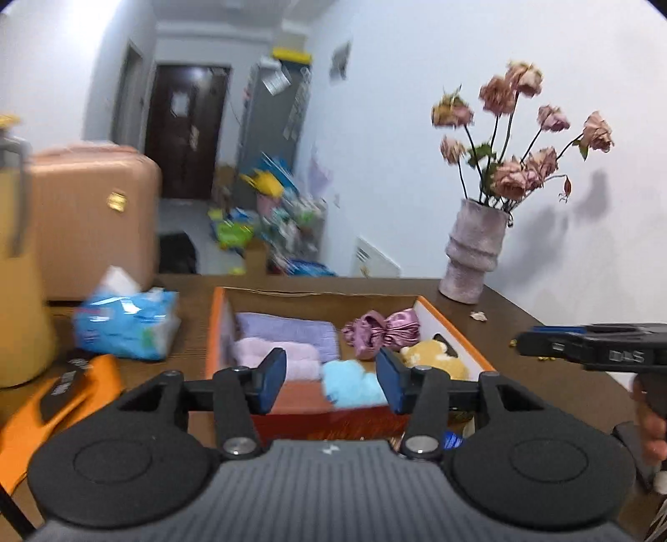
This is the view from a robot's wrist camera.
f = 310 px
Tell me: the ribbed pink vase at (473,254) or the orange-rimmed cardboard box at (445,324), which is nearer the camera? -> the orange-rimmed cardboard box
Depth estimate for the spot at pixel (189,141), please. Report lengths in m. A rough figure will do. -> approx. 3.79 m
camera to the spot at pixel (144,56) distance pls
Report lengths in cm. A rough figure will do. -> approx. 261 cm
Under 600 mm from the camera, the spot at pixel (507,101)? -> yep
